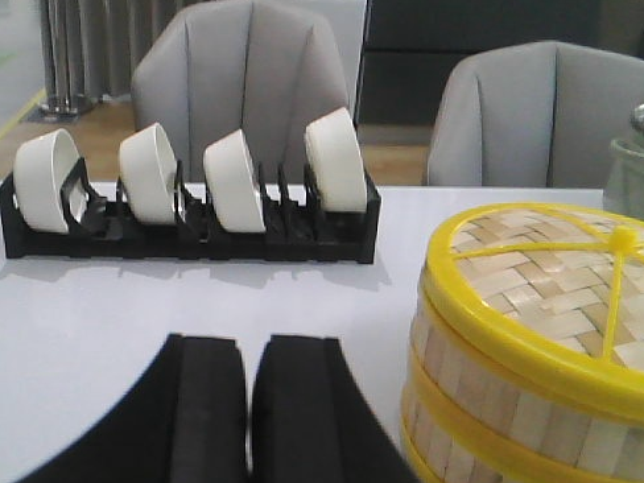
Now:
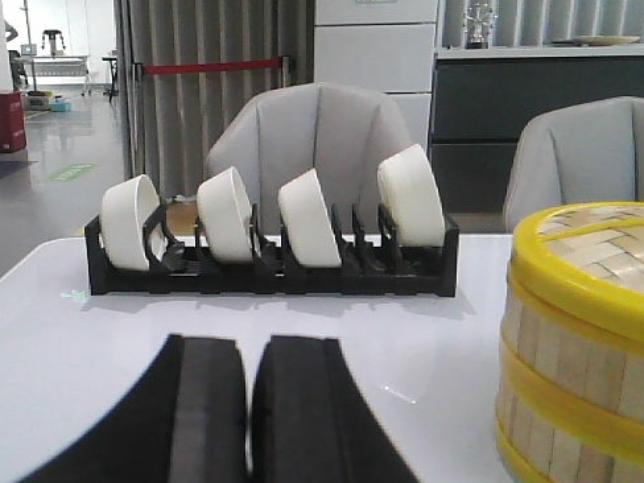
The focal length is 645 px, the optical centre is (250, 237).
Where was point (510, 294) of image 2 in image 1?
[421, 303]
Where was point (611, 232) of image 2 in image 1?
[517, 256]
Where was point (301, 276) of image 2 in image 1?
[225, 242]
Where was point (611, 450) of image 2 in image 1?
[500, 468]
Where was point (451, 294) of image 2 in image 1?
[370, 261]
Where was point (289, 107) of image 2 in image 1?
[220, 24]
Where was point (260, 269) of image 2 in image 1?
[184, 235]
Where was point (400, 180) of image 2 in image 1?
[325, 148]
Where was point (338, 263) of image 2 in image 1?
[262, 229]
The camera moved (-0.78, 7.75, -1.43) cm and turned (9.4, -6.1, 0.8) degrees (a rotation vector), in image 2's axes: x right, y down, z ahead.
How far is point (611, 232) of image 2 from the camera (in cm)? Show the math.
In image 1: (517, 256)
Lens distortion: small
With the camera's turn undone = (517, 256) rotated by (-9.4, 6.1, -0.8) degrees = (609, 363)
Shift in y = 363 − 232 = 131 px
Pixels from centre = 363 − 237 = 126 px
Depth = (focal length × move down − pixels from centre × move ahead) ÷ shift = (645 × 7.75 − 126 × (-1.43)) ÷ 131 = (4998.75 − (-180.18)) ÷ 131 = 5178.93 ÷ 131 = 39.5 cm
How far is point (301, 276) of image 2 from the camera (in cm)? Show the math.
In image 1: (225, 242)
Lens distortion: small
With the camera's turn undone = (225, 242) rotated by (-9.4, 6.1, -0.8) degrees = (295, 349)
Shift in y = 349 − 276 = 73 px
Pixels from centre = 349 − 237 = 112 px
Depth = (focal length × move down − pixels from centre × move ahead) ÷ shift = (645 × 7.75 − 112 × (-1.43)) ÷ 73 = (4998.75 − (-160.16)) ÷ 73 = 5158.91 ÷ 73 = 70.7 cm
